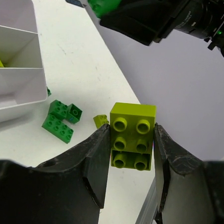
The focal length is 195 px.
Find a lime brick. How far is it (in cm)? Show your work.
Pixel: (132, 135)
Edges: (128, 168), (133, 103)
Apparent size = √((133 - 128)² + (168 - 103)²) = 65 px
Real size ≈ 5.0 cm
Depth = focal length × real size / apparent size = 195 × 5.0 / 65 = 15.0 cm
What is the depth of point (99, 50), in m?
0.714
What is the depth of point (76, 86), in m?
0.514
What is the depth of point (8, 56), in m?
0.325
